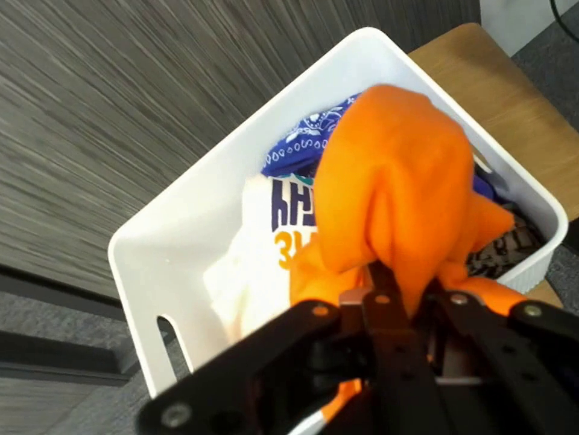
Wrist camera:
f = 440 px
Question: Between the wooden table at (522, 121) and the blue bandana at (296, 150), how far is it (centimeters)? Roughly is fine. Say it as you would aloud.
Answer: Twenty-six centimetres.

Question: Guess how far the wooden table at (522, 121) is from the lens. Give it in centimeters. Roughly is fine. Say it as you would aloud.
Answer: Fifty centimetres.

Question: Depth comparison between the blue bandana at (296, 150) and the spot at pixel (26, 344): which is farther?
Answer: The spot at pixel (26, 344).

